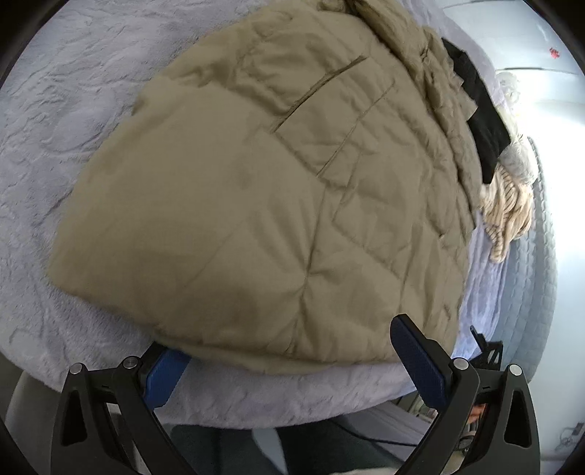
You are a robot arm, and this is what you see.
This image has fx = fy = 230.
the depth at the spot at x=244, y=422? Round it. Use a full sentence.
The z-distance from the camera to the spot at x=244, y=422 is 13 cm.

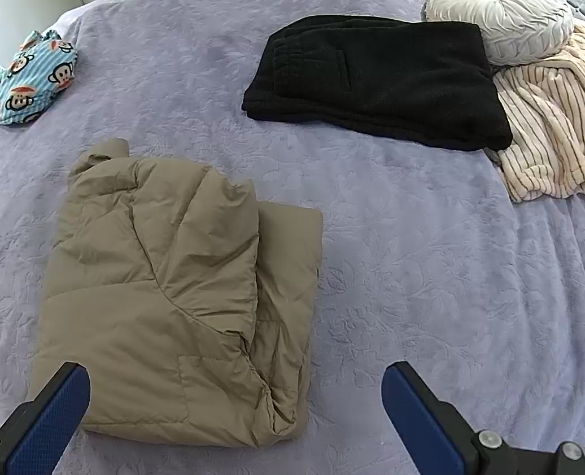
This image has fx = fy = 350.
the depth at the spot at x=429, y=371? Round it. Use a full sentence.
The z-distance from the camera to the spot at x=429, y=371 is 36 cm.

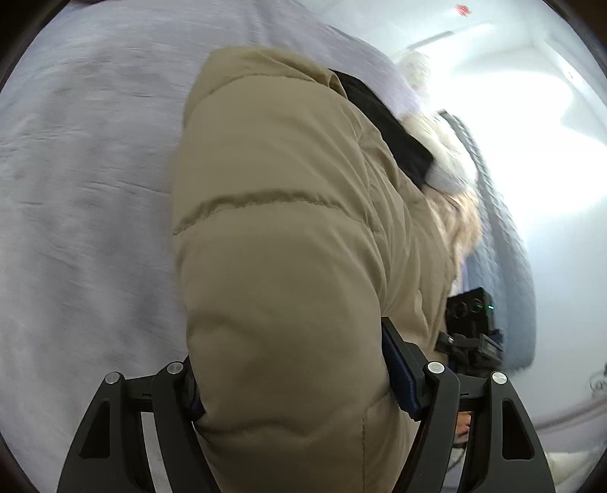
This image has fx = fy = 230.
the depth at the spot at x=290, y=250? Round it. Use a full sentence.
The z-distance from the camera to the spot at x=290, y=250 is 7 cm.

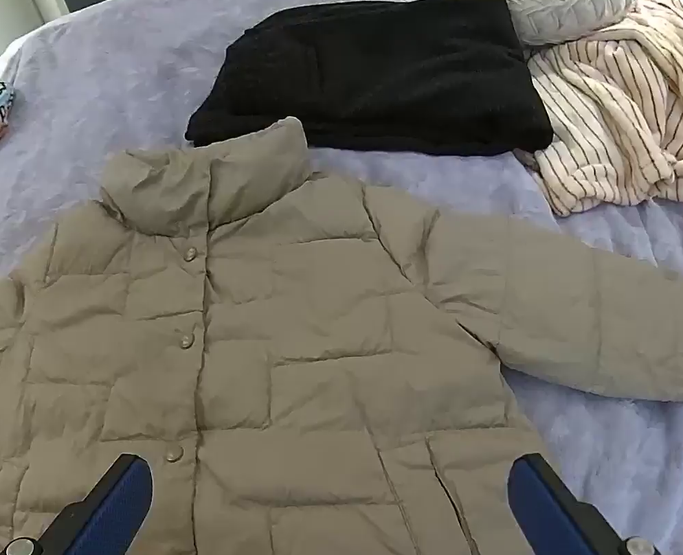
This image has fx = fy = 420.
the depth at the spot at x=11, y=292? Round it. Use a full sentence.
The z-distance from the camera to the spot at x=11, y=292 is 38 cm.

